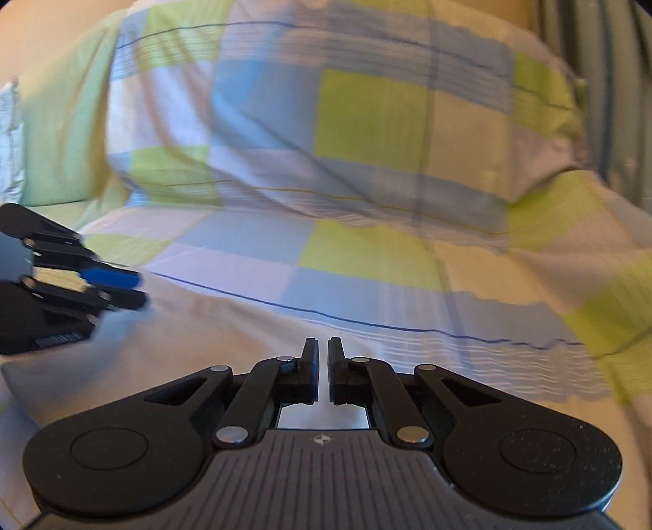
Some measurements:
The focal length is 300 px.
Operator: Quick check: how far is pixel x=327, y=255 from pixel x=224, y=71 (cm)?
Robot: A straight line from pixel x=327, y=255 to pixel x=224, y=71 would be 32.5 cm long.
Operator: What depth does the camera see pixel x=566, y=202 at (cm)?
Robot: Pixel x=566, y=202 has a depth from the camera of 33.8 cm.
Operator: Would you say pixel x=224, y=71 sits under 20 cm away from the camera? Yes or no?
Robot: no
